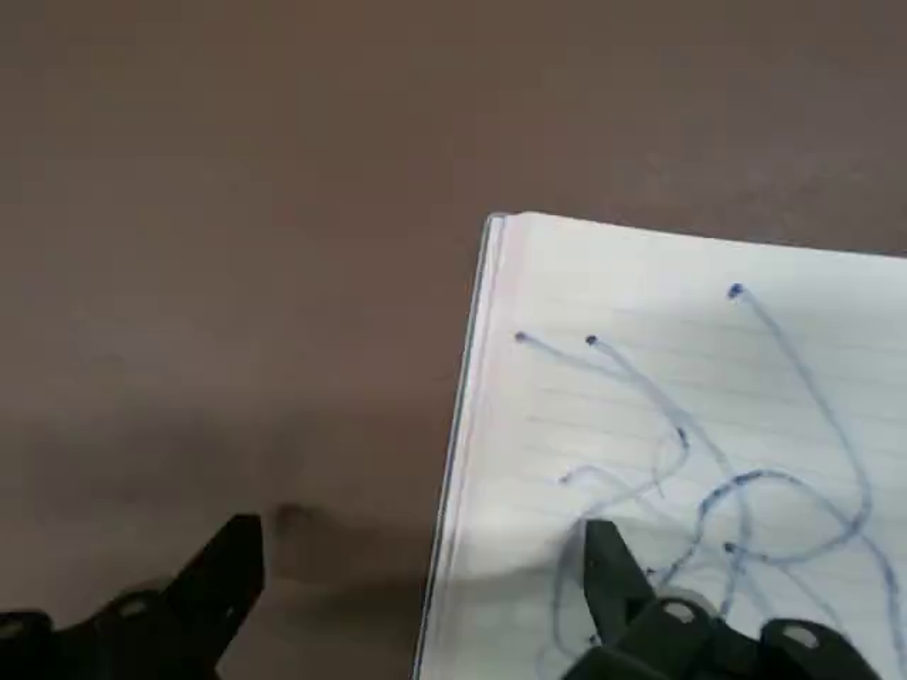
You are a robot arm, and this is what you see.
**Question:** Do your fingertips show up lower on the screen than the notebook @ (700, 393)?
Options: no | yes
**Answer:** yes

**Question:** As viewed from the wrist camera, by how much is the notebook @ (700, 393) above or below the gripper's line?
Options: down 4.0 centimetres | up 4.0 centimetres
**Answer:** up 4.0 centimetres

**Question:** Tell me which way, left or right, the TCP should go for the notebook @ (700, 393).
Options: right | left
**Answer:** right

